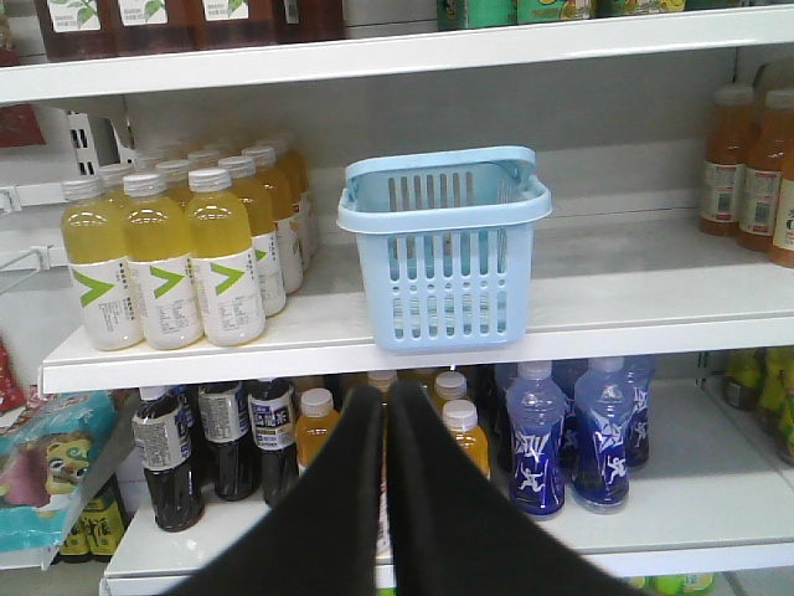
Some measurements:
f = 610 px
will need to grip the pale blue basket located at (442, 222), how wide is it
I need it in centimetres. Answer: 16.0 cm
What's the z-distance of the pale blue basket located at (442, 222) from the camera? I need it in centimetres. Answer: 53.7 cm
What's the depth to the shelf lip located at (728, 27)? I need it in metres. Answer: 0.528 m
